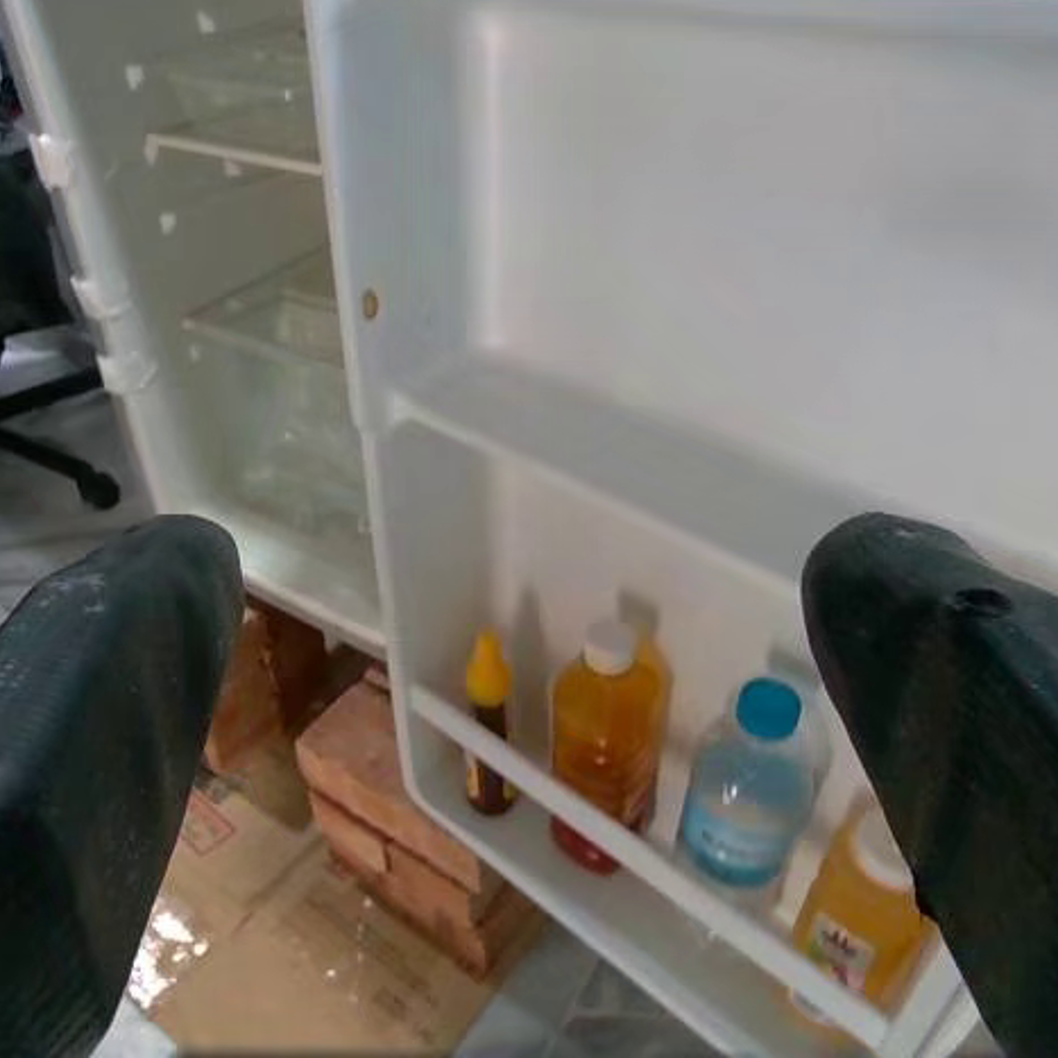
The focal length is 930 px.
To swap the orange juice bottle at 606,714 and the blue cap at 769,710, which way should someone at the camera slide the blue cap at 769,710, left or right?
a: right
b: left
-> b
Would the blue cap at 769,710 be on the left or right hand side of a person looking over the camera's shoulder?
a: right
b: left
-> a
